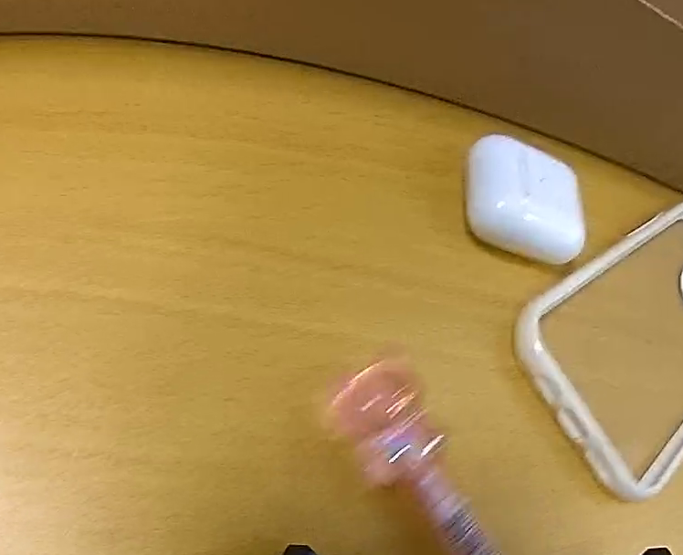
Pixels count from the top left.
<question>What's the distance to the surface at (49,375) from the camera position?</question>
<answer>119 mm</answer>
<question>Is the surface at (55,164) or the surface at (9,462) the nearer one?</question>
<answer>The surface at (9,462)</answer>
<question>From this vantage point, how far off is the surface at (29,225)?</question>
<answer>135 mm</answer>
